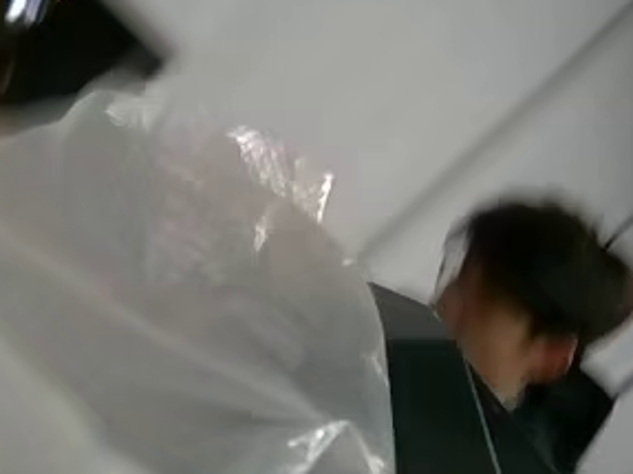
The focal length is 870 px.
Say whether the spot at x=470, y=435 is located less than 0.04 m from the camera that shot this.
no
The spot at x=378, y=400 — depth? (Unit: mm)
73 mm
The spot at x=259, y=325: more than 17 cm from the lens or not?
no
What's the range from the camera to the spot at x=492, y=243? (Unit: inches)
36.4 in
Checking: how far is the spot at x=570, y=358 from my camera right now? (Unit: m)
0.948 m
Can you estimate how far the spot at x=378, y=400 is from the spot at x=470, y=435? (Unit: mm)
9 mm
